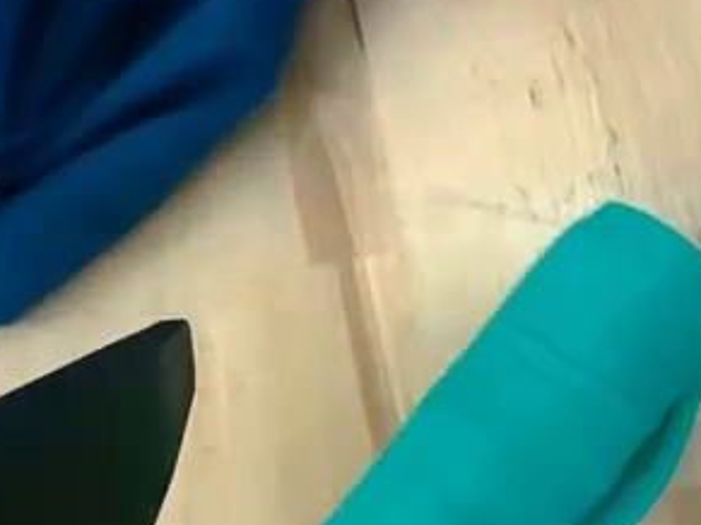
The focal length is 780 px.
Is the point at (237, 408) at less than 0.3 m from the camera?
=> Yes.
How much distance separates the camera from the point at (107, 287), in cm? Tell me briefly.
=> The point at (107, 287) appears at a camera distance of 19.3 cm.
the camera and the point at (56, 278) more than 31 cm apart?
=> No.
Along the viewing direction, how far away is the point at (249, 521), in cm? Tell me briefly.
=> The point at (249, 521) lies at roughly 18.1 cm from the camera.
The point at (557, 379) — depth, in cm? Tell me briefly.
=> The z-distance from the camera to the point at (557, 379) is 14.2 cm.
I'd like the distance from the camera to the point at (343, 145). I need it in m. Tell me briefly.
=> The point at (343, 145) lies at roughly 0.188 m from the camera.
